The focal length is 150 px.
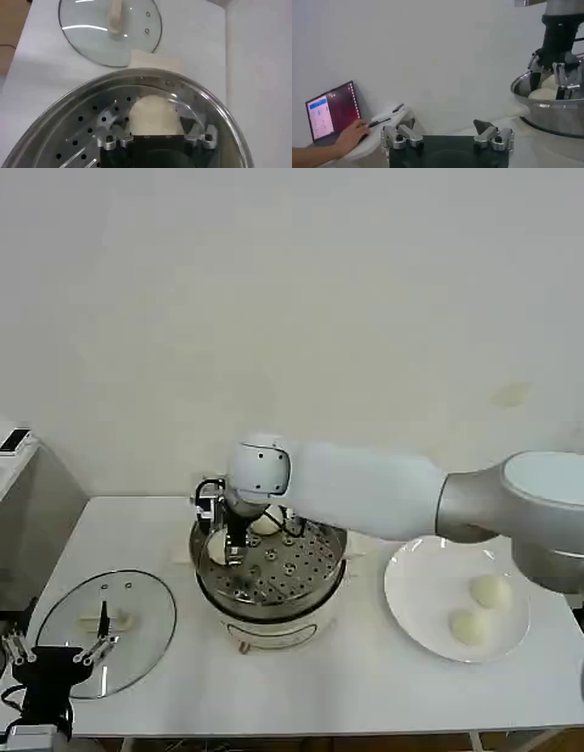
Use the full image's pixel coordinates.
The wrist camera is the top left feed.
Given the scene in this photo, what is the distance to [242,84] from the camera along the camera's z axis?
448mm

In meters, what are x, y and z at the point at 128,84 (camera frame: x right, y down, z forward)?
(-0.027, -0.003, 0.222)

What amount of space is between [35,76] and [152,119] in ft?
1.036

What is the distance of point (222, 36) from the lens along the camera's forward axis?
534mm

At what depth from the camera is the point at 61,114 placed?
0.616ft

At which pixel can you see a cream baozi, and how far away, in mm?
(152, 114), 193 mm

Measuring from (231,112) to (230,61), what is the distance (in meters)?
0.173

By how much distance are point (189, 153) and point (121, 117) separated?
0.131 meters

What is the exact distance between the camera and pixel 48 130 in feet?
0.589

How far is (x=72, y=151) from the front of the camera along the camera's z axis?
0.203 m

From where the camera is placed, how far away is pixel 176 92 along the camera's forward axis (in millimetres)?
222

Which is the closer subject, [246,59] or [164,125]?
[164,125]

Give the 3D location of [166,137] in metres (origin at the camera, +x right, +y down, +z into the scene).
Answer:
(0.017, 0.044, 0.128)

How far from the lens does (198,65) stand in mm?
476

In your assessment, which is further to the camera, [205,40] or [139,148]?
[205,40]

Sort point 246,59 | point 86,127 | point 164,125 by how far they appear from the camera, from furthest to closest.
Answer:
point 246,59, point 86,127, point 164,125

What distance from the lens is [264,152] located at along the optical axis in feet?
1.182

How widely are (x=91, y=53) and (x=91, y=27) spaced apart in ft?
0.250
